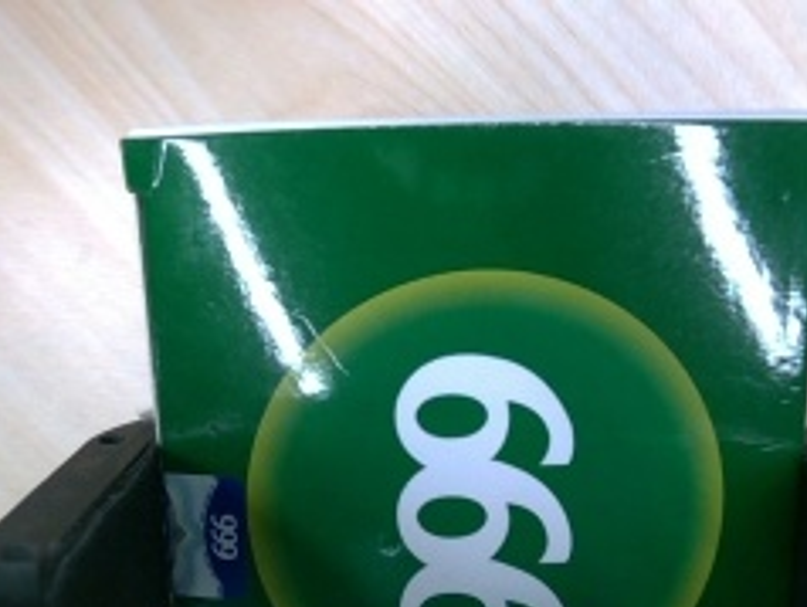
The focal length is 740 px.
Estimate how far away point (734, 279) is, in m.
0.073
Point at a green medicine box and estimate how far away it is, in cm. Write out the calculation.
Pixel: (483, 310)
Endpoints: (164, 464), (798, 464)
Apparent size = 798 - 164 = 634 px
True size: about 6.7 cm
Depth = focal length * true size / apparent size = 740 * 6.7 / 634 = 7.8 cm
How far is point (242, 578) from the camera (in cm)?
8.0
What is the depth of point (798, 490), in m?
0.078
